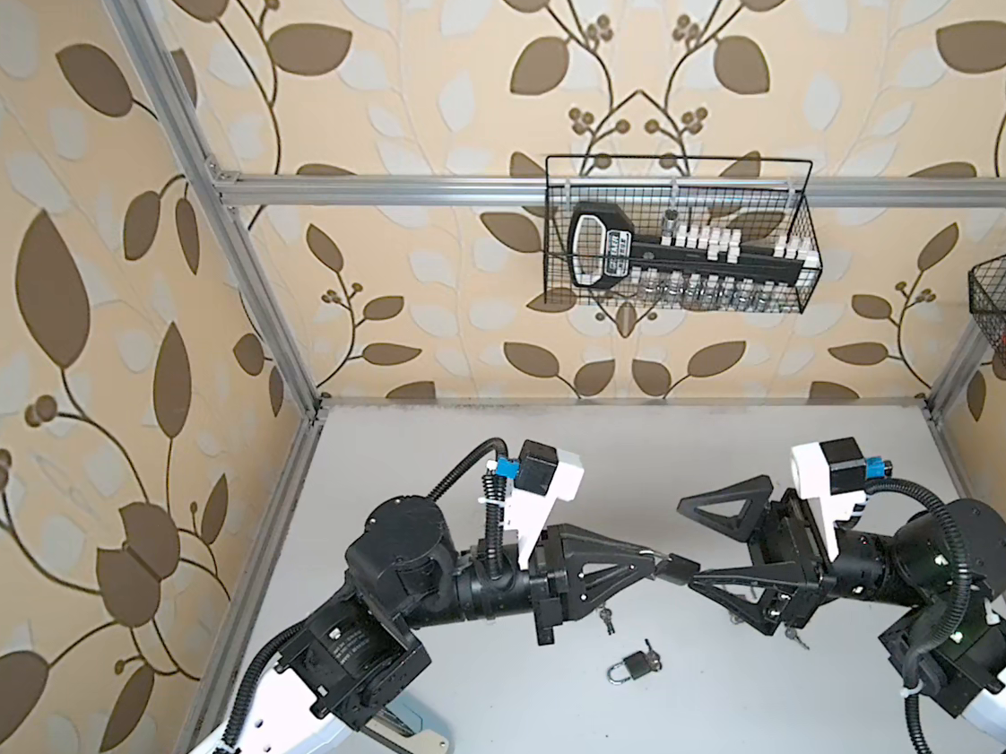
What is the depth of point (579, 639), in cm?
94.8
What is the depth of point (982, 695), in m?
0.485
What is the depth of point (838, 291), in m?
1.075
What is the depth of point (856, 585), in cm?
52.1
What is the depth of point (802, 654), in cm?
92.4
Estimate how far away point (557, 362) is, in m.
1.202
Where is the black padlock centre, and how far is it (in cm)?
(641, 663), 90.6 cm
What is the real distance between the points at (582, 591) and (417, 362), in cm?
79.0
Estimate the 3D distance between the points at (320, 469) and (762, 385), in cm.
81.5
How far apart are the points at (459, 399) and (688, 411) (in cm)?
43.4
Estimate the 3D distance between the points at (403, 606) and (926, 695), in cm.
40.6
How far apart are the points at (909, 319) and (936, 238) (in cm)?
14.8
